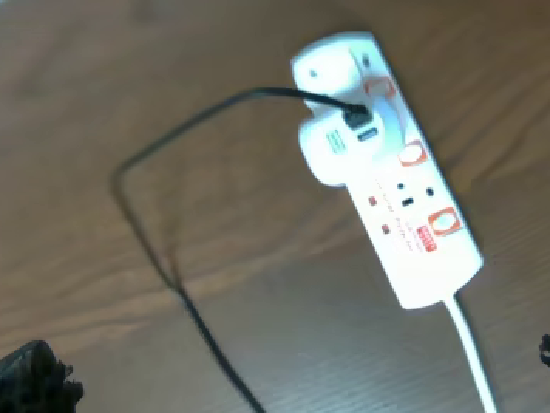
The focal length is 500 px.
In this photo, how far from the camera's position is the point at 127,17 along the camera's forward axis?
0.459 metres

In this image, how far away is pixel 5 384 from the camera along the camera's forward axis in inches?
3.14

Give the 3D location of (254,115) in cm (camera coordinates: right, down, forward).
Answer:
(-1.7, -7.7, 42.0)

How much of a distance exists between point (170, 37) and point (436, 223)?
0.918 feet

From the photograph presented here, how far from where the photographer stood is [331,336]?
1.287 feet

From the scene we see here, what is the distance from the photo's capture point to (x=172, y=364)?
42.5 cm

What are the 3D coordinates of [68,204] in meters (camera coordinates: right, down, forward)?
(-0.186, -0.002, 0.461)

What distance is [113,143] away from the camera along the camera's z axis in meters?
0.453

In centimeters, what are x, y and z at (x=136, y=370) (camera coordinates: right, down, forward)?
(-11.6, 13.8, 43.3)

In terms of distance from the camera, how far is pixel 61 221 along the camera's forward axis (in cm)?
46.2

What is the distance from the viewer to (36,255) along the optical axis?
1.529 ft

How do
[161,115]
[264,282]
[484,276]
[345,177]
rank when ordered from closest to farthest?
[345,177]
[484,276]
[264,282]
[161,115]

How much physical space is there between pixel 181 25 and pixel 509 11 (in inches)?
10.79

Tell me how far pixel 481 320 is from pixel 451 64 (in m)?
0.196

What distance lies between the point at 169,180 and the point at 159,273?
7.9 centimetres

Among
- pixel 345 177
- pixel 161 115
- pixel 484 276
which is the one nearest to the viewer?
pixel 345 177

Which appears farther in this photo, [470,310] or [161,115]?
[161,115]

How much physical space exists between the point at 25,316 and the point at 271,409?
239 mm

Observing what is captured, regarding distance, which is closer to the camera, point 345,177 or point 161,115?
point 345,177

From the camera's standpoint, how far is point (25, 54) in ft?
1.590

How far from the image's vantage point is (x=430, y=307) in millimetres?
374

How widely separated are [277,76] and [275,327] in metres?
0.205

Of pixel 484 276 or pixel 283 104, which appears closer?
pixel 484 276
